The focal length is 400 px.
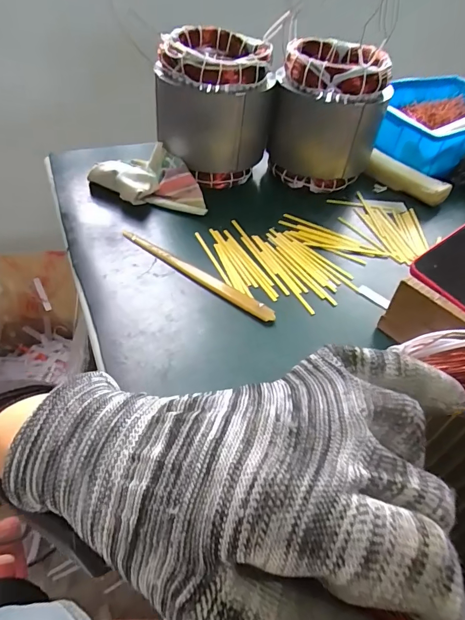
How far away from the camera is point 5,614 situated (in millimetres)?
403

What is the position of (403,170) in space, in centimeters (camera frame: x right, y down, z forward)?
(25.5, -20.8, 60.0)

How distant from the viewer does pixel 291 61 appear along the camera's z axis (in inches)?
20.60

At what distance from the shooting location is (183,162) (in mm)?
535

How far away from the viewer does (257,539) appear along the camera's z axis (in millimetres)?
104

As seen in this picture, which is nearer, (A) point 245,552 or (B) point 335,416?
(A) point 245,552

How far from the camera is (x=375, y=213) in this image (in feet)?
1.879

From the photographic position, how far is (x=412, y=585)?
0.098 meters

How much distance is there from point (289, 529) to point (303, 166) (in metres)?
0.547

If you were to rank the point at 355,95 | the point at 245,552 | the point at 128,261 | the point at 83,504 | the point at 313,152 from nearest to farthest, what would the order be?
the point at 245,552 < the point at 83,504 < the point at 128,261 < the point at 355,95 < the point at 313,152

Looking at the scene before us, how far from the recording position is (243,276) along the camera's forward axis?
0.452 metres

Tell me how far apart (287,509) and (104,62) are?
1.328 m

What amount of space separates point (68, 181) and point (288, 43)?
1.160 ft

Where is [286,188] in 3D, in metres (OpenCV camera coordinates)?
(0.082, -0.183, 0.605)

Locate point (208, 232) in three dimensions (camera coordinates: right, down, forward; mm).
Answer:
(-30, -97, 505)

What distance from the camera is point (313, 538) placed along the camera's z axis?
0.333ft

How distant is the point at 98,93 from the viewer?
125.8 cm

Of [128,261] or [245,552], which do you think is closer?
[245,552]

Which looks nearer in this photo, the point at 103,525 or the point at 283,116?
the point at 103,525

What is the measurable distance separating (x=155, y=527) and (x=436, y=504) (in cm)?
8.0

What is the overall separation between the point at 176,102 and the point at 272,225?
0.642ft

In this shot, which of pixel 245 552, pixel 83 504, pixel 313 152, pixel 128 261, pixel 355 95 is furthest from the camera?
pixel 313 152
